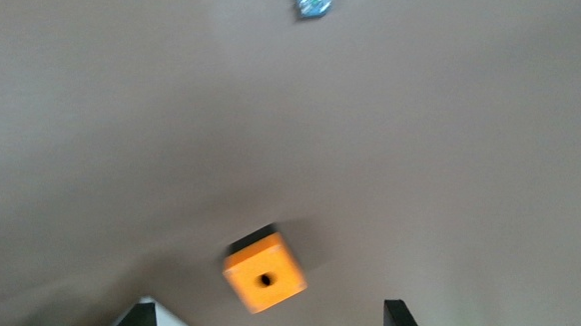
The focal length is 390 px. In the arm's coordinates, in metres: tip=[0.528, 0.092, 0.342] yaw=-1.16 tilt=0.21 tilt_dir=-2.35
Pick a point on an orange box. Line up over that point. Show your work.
Orange box: at (264, 273)
Spot straight below the gripper: (262, 132)
Offset right in the picture ≈ -0.005 m
Offset up in the picture ≈ -0.182 m
Picture right, in the arm's axes = (cos(yaw), sin(yaw)) = (cos(-1.16), sin(-1.16)) = (0.399, -0.917)
Picture up, in the arm's axes = (-sin(yaw), cos(yaw)) = (0.917, 0.399)
Move = offset right * picture right + offset up * picture up = -0.005 * (0.399, -0.917) + (-0.182) * (0.917, 0.399) = (-0.169, -0.068) m
New position = tip + move = (0.528, 0.092) + (-0.169, -0.068) = (0.359, 0.024) m
Length of the move = sqrt((-0.169)^2 + (-0.068)^2) = 0.182 m
Lined up before moving (within 0.02 m)? 0.182 >= 0.02, so no
